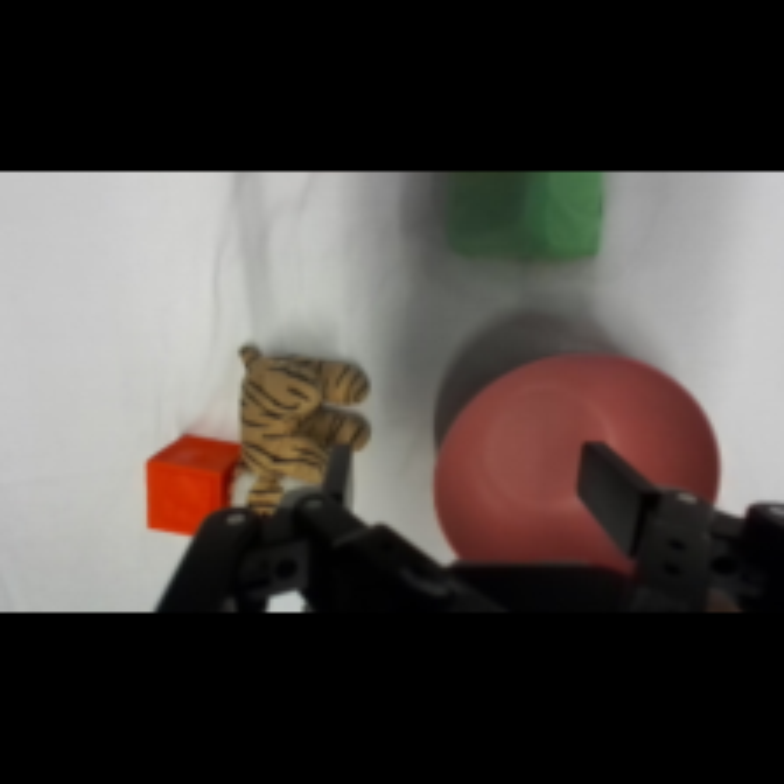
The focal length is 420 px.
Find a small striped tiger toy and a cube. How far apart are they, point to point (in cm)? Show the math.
Small striped tiger toy: pixel (288, 425), depth ≈ 28.1 cm
Cube: pixel (190, 481), depth ≈ 30.9 cm
Gap in the image plane ≈ 8.9 cm
Depth gap = 30.9 − 28.1 = 2.8 cm
Straight-line distance = √(gap in the image plane² + depth gap²) = √(8.9² + 2.8²) = 9.3 cm
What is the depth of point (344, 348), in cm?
32.2
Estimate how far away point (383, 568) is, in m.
0.079
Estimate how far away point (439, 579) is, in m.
0.076
